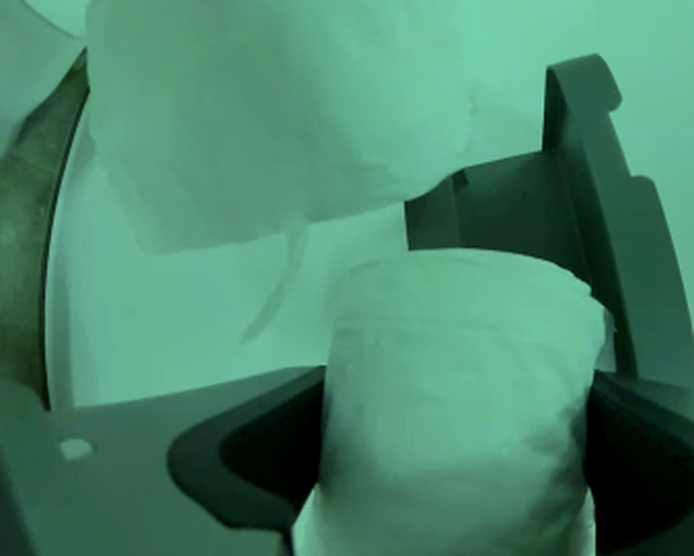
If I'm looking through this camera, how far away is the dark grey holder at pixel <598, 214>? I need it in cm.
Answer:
7.5
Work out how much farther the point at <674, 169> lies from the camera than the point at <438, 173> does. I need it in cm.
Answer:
2.8
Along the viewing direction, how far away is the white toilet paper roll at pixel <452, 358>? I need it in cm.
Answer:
5.9
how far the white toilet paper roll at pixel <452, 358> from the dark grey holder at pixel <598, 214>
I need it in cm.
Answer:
7.0
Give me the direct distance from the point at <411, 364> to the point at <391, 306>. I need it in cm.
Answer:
1.3
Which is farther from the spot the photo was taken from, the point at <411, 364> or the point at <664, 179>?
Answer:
point at <664, 179>
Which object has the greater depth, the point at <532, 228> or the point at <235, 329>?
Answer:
point at <235, 329>
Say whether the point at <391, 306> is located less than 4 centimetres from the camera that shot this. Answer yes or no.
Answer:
no
